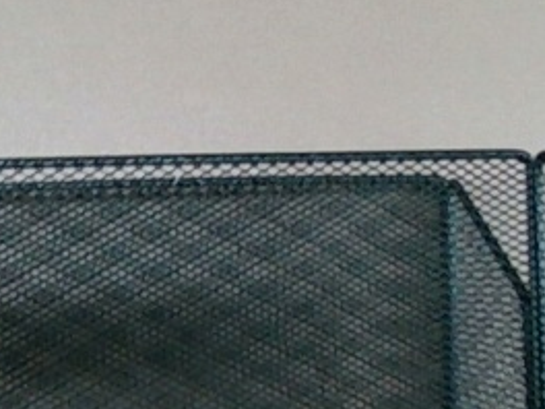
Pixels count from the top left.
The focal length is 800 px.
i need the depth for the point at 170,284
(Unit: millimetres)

308 mm

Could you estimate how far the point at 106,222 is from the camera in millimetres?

305 mm

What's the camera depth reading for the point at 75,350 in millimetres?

296 mm

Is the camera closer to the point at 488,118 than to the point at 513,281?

no

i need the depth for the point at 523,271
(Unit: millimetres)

284 mm

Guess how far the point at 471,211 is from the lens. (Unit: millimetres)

322 mm

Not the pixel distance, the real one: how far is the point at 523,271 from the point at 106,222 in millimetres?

149 mm

